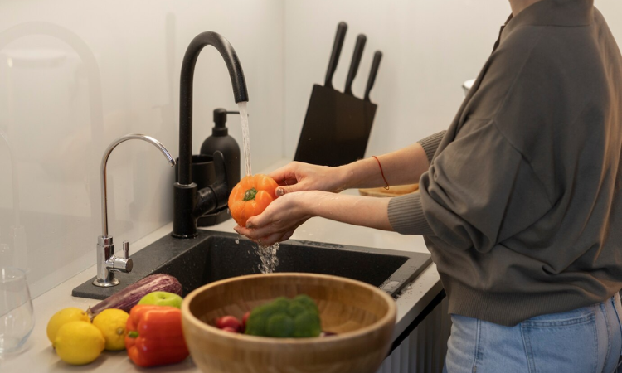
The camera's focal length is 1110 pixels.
The yellow lemon seen at (79, 342) measures 0.2 ft across.
The orange bell pepper seen at (155, 336) has a width of 0.3 ft.
From one end to the other, the soap dispenser pump seen at (224, 146) is roughly 0.6 ft.
The vector from the purple eggplant seen at (137, 293) to the soap dispenser pump seen at (224, 146) has a length of 2.2 ft.
A straight line from the kitchen knife seen at (355, 62) to the yellow lemon seen at (79, 342) would be 4.3 ft long.
When the orange bell pepper seen at (155, 336) and the kitchen knife seen at (355, 62) are compared by distance to the camera, the closer is the orange bell pepper.
Along the camera's viewing axis, the purple eggplant seen at (137, 293) is 5.5 ft out.
